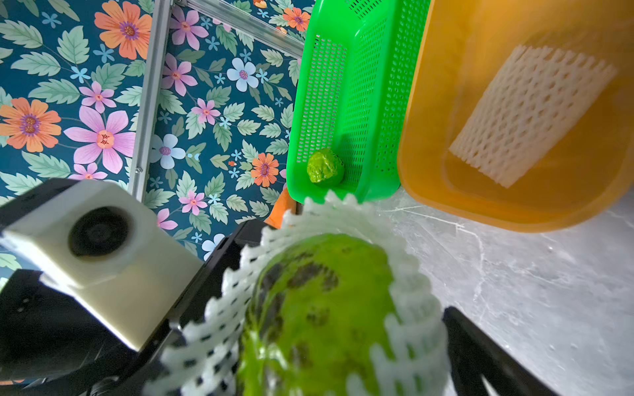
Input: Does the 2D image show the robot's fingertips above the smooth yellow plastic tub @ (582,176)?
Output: no
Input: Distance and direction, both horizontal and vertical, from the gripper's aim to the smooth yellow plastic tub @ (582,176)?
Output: 19.4 cm right, then 2.2 cm up
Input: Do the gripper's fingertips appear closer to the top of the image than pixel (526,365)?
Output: yes
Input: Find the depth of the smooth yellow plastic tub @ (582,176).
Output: approximately 16.9 cm
